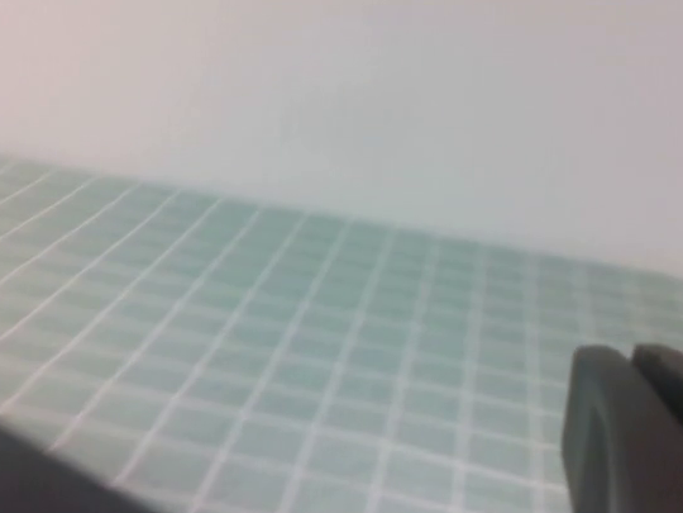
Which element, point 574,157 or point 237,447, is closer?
point 237,447

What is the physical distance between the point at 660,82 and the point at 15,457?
0.604 metres

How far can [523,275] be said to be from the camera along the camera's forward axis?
0.741 meters

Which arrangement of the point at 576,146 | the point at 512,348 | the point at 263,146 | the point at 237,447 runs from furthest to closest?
the point at 263,146 → the point at 576,146 → the point at 512,348 → the point at 237,447

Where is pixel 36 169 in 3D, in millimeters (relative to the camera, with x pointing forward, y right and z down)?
(848, -335, -96)

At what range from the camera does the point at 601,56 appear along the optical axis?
69.8 cm

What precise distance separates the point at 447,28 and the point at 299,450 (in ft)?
1.403

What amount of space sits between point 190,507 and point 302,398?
12.3cm

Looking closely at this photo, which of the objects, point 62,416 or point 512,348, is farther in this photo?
point 512,348

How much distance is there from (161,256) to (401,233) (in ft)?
0.824

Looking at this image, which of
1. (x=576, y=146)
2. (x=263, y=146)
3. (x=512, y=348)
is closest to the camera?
(x=512, y=348)

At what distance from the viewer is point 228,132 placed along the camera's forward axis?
0.811 metres

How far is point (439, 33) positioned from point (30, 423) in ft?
1.596

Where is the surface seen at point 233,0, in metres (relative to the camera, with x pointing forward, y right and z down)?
(0.751, -0.105, -0.248)

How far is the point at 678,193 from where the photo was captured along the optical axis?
742mm

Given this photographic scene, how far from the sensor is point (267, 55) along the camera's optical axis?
0.766 metres

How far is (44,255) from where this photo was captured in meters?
0.670

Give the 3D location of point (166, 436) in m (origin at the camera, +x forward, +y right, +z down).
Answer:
(0.474, -0.108, 0.111)

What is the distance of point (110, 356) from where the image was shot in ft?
1.783

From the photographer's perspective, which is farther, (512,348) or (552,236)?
(552,236)

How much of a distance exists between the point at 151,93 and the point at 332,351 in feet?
1.269

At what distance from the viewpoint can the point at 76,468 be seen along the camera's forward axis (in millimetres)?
390

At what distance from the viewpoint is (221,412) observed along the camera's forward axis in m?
0.501
